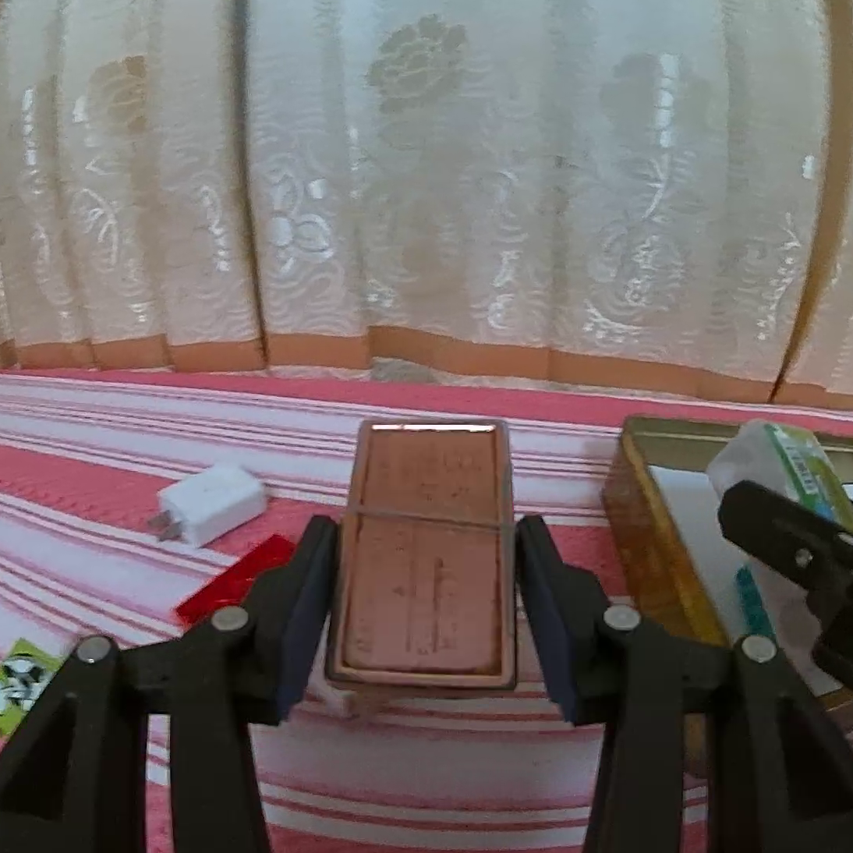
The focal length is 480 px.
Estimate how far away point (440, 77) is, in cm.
28.9
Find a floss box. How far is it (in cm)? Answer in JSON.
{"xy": [798, 468], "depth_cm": 10.9}
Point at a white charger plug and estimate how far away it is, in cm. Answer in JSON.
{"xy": [214, 503], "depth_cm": 21.7}
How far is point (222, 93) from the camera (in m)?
0.270
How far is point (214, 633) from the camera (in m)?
0.071
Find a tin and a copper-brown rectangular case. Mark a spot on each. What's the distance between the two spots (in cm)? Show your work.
Tin: pixel (642, 522), depth ≈ 20.6 cm
Copper-brown rectangular case: pixel (428, 561), depth ≈ 10.5 cm
Difference in the image plane ≈ 10.5 cm
Depth difference = 20.6 - 10.5 = 10.1 cm
Straight-line distance = sqrt(difference in the image plane^2 + depth difference^2) = sqrt(10.5^2 + 10.1^2) = 14.6 cm
